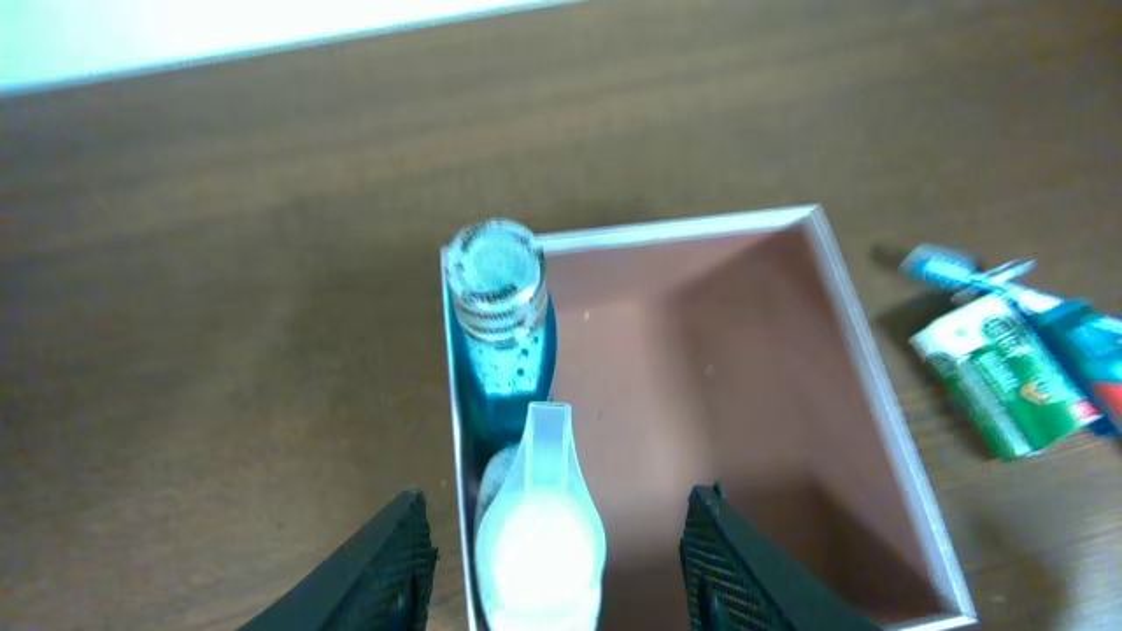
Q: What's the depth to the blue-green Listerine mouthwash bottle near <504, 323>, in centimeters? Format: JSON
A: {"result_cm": 19}
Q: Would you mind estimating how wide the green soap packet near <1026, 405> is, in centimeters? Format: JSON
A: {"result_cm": 6}
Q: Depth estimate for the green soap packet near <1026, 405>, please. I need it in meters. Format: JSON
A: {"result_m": 0.32}
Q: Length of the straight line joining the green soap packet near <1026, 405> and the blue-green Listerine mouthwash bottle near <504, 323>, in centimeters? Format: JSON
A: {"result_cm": 31}
